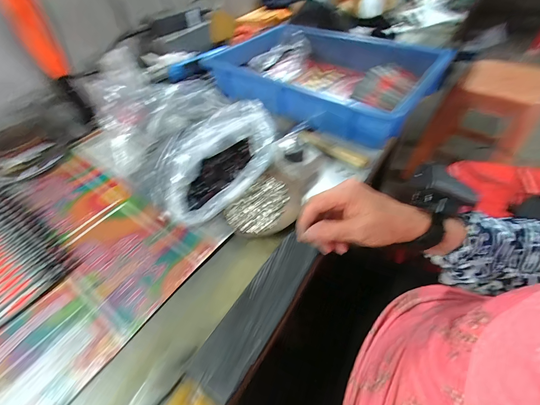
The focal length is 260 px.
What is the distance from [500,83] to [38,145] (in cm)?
135.0

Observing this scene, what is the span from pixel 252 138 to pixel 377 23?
0.616 meters

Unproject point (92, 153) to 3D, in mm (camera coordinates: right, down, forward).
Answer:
(-338, -94, 492)

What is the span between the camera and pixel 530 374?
6.40 inches

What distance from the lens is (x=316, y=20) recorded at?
0.773 metres

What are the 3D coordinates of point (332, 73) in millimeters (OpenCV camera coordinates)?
(156, -322, 643)

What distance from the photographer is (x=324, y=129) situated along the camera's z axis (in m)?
0.478

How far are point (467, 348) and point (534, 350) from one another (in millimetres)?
43

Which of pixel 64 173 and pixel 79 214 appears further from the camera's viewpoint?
pixel 64 173

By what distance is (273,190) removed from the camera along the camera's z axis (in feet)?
1.237

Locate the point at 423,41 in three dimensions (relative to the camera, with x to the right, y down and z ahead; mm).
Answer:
(512, -535, 856)

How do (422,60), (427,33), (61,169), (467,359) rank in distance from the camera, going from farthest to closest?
(427,33), (422,60), (61,169), (467,359)

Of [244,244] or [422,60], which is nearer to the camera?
[244,244]

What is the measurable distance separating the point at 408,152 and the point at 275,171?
1.204m

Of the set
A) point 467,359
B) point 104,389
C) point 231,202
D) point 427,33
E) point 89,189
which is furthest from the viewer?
point 427,33

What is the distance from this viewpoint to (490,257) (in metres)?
0.278

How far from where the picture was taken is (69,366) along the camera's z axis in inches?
9.94

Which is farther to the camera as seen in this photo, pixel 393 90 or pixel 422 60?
pixel 422 60

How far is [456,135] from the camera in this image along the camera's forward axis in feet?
4.278

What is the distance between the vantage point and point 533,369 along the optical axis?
0.163m

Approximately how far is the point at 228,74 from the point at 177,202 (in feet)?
1.118

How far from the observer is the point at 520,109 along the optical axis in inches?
37.10

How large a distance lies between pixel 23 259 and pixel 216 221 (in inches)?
9.68
